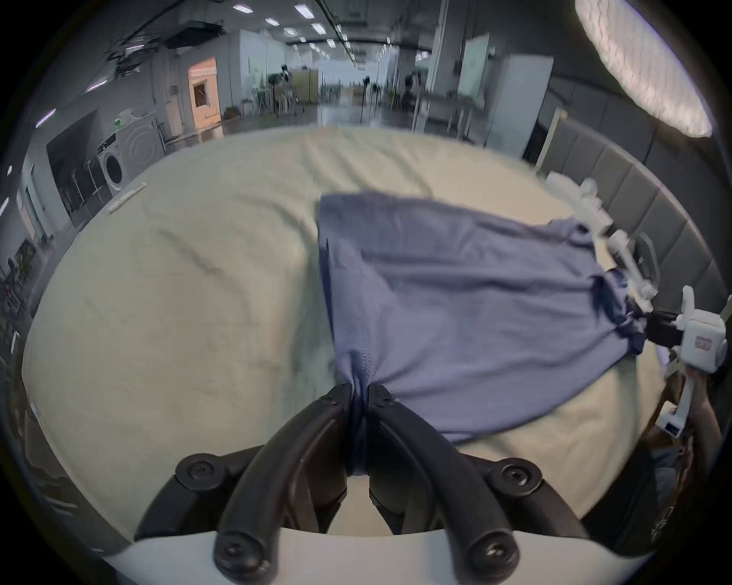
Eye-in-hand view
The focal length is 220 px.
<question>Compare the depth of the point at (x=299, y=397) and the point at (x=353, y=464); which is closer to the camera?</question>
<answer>The point at (x=353, y=464).</answer>
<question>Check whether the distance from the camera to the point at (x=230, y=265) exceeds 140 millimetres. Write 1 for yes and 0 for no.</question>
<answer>1</answer>
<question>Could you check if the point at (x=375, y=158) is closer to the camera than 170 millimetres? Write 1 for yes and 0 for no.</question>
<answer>0</answer>
